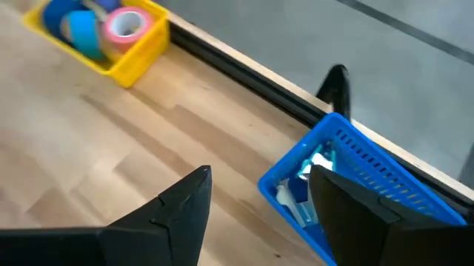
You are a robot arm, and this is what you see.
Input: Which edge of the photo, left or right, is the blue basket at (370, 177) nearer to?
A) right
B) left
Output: A
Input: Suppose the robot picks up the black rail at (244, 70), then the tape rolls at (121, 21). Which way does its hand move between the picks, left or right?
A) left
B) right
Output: A
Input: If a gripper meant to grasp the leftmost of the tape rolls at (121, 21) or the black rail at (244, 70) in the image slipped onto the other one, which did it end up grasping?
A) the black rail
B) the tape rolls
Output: A
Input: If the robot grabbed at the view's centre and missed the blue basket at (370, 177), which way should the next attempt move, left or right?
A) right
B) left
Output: A
